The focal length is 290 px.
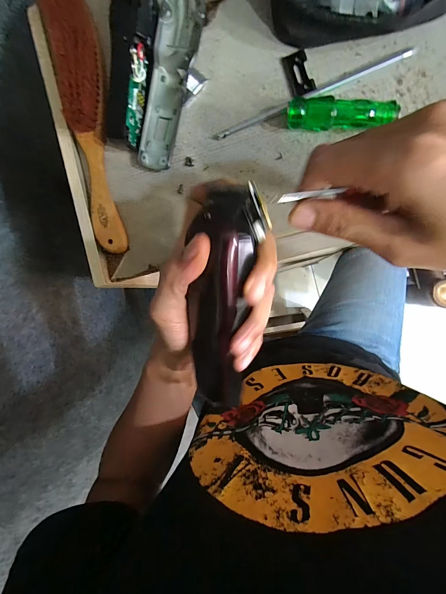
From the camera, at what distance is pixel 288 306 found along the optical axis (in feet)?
3.872

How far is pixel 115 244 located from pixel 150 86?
0.516 ft

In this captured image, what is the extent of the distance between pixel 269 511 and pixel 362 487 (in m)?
0.068

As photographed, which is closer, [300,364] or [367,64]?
[367,64]

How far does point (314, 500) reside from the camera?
0.670ft

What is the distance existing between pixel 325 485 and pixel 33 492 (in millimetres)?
434

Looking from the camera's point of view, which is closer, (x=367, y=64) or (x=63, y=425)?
(x=367, y=64)

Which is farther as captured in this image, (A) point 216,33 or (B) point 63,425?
(B) point 63,425

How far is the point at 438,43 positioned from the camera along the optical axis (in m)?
0.256

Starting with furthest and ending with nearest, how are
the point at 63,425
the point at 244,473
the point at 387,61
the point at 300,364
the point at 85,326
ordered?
1. the point at 85,326
2. the point at 63,425
3. the point at 300,364
4. the point at 387,61
5. the point at 244,473

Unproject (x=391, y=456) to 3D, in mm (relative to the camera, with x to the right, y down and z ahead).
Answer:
(131, 124, 223)

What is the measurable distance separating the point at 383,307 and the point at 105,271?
0.535 metres

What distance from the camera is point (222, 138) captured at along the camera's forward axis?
283 mm

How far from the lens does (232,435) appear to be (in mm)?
287

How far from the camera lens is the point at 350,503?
0.632 feet

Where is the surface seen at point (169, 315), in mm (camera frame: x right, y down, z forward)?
(-37, 13, 199)

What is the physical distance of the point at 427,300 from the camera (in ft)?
2.281

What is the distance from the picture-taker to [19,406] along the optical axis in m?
0.431

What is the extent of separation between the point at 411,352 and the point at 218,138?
0.609 m

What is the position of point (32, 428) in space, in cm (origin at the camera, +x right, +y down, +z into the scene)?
(-29.5, 20.3, 44.3)

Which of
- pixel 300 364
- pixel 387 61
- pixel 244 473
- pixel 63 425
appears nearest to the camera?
pixel 244 473

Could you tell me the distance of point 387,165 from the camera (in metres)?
0.137

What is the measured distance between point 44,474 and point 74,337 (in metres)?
0.244
